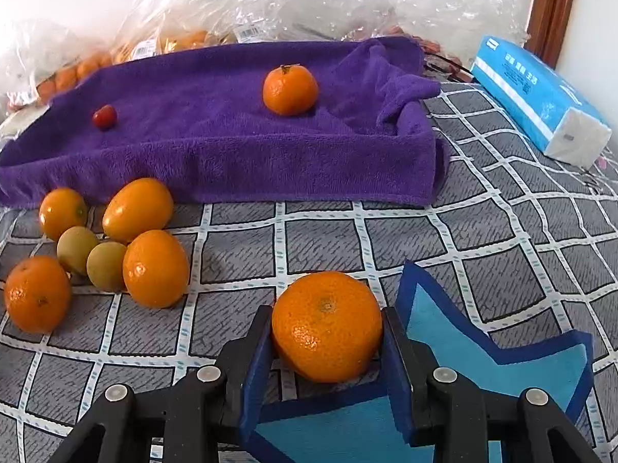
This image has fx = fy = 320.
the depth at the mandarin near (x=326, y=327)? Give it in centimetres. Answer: About 9.5 centimetres from the camera.
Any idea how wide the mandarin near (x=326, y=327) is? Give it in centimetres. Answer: About 3.6 centimetres.
